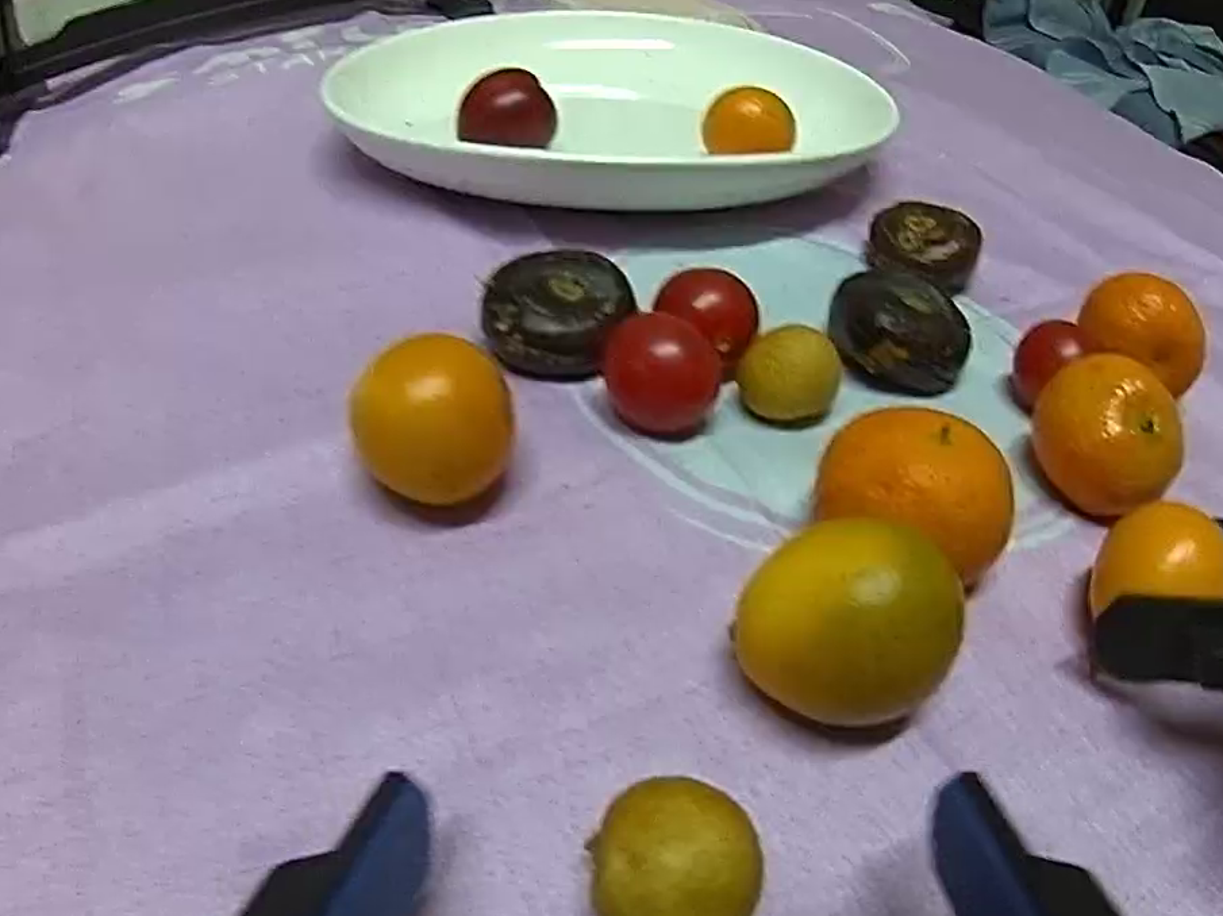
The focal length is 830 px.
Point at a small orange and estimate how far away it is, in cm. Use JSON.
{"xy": [922, 470], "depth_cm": 15.7}
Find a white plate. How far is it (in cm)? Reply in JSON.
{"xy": [629, 80], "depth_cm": 38.2}
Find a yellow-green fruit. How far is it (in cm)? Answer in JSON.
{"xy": [675, 849], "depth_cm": 11.1}
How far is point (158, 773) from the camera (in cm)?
12.6
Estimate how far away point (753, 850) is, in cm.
11.7
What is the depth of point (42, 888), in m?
0.106
